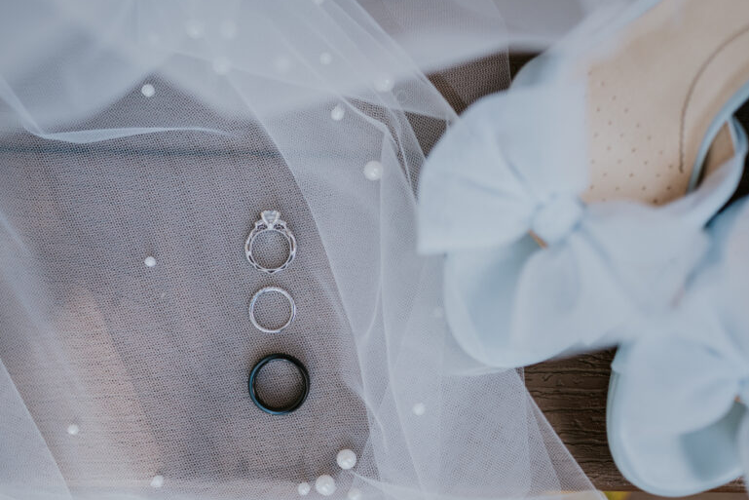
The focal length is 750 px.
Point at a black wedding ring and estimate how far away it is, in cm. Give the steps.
Position in the image: (294, 400)
Opposite edges: (259, 360), (297, 407)
Apparent size = sqrt((297 - 259)**2 + (407 - 360)**2) = 60 px
True size ~ 2.3 cm
Depth = focal length * true size / apparent size = 750 * 2.3 / 60 = 28.7 cm
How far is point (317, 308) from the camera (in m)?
0.283
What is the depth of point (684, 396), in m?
0.251
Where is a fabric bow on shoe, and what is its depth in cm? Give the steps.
Position in the image: (575, 238)
Opposite edges: (422, 172), (679, 288)
Apparent size = sqrt((679 - 422)**2 + (288 - 172)**2) = 282 px
True size ~ 9.6 cm
Depth = focal length * true size / apparent size = 750 * 9.6 / 282 = 25.5 cm
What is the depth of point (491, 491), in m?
0.273
